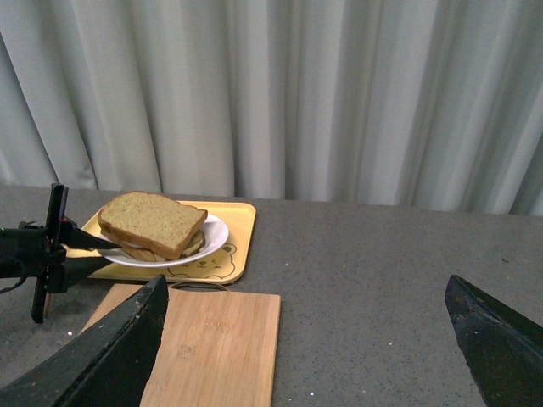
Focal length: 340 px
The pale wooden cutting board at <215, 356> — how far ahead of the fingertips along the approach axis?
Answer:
That'd be 0.164 m.
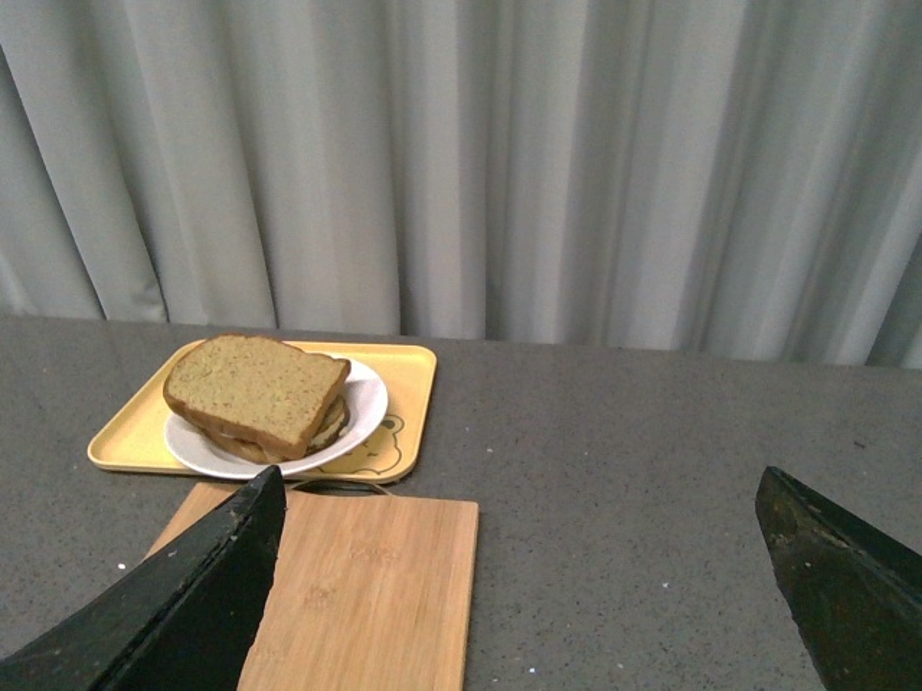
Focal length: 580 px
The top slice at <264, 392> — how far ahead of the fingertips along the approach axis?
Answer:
That'd be 0.346 m.
